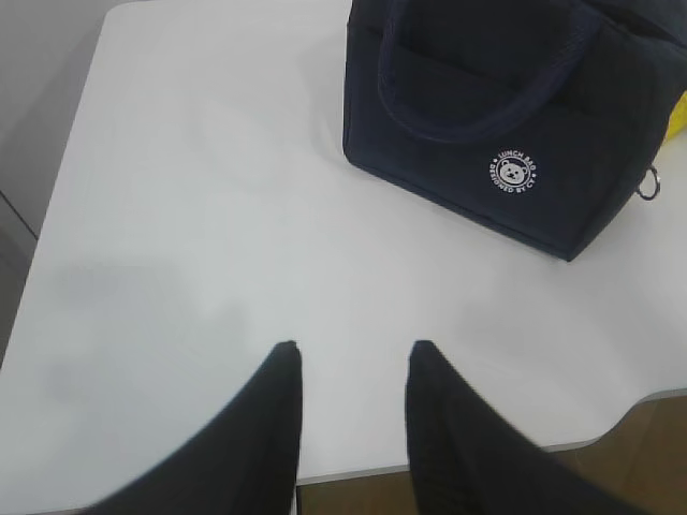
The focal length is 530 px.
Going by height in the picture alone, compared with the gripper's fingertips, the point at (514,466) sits lower.
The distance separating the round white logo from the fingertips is 31.5 centimetres.
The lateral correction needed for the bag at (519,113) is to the right.
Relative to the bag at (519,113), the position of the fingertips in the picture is lower.
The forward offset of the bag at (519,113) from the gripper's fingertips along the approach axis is 25.7 centimetres.
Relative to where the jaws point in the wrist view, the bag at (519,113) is 2.9 centimetres up.
